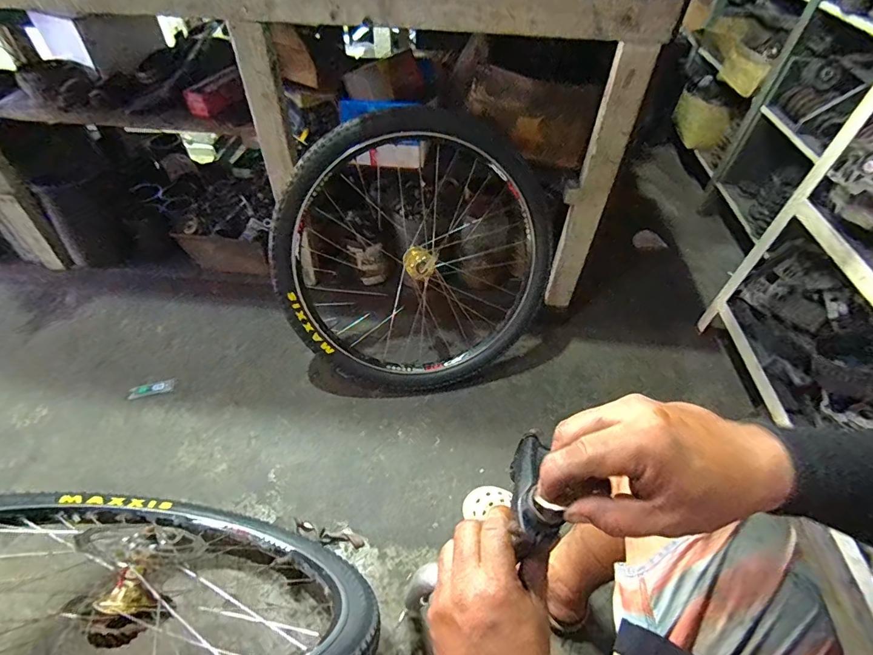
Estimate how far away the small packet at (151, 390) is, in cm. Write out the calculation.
Endpoints: (127, 394), (175, 384)
Actual size ≈ 12.7 cm
Size in pixels = sqrt((175 - 127)^2 + (394 - 384)^2) = 49 px
Focal length ≈ 430 px
Distance = focal length * actual size / size in pixels = 430 * 12.7 / 49 = 111.4 cm
